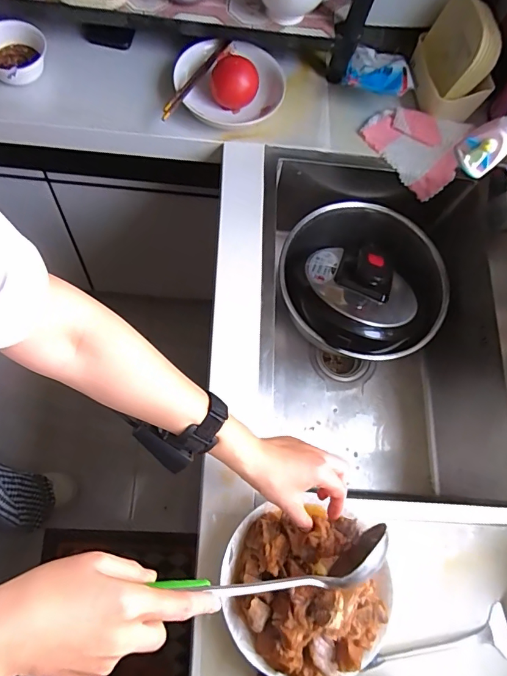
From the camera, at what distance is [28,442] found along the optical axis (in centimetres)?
124.7

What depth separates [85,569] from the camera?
26.9 centimetres

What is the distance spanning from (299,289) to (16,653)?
25.52 inches

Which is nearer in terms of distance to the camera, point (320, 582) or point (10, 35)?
point (320, 582)

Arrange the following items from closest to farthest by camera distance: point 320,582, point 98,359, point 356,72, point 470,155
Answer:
point 98,359, point 320,582, point 470,155, point 356,72

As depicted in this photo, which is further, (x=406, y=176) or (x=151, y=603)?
(x=406, y=176)

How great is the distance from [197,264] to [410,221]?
51.0 centimetres

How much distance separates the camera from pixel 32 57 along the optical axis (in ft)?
2.381

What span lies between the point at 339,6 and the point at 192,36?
9.96 inches

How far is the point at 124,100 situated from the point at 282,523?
2.382 feet

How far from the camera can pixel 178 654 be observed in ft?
3.875

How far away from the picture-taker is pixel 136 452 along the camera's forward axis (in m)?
1.325

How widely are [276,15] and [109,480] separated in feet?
3.943

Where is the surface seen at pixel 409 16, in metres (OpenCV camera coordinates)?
(0.264, -0.552, 0.819)

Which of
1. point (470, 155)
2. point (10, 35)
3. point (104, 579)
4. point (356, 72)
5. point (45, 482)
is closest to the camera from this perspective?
point (104, 579)

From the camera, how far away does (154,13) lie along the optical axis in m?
0.716

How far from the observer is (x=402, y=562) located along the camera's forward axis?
0.561 m

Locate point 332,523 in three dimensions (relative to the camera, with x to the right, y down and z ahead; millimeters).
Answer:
(87, 213, 478)

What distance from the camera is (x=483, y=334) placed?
83.0 centimetres

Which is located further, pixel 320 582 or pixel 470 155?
pixel 470 155

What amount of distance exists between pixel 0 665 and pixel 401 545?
0.491 meters

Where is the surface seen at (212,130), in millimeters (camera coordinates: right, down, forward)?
(-74, -345, 746)

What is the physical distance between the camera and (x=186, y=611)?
28.5 centimetres
